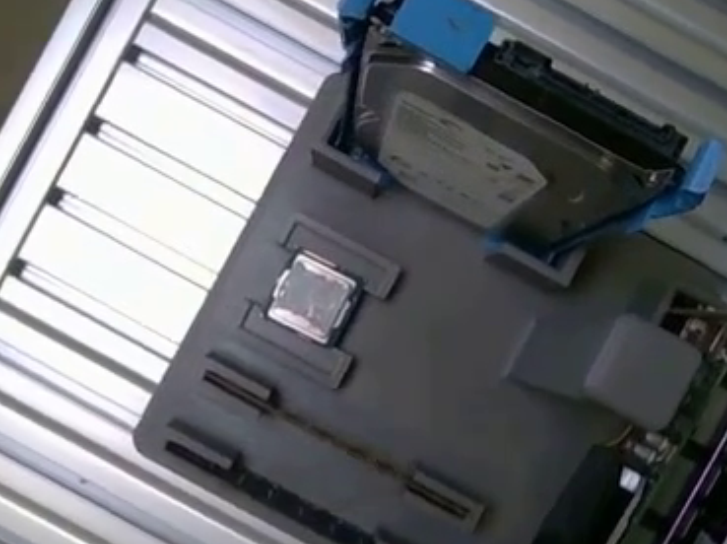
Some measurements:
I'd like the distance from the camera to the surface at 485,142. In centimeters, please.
About 26.4 cm.
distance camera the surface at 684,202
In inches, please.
About 9.1 in from the camera.
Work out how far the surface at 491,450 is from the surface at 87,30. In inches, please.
It's about 11.1 in.
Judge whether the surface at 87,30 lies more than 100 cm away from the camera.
No.
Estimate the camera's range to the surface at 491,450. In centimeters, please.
36.9 cm, roughly.
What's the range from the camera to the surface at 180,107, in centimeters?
Looks like 38.1 cm.
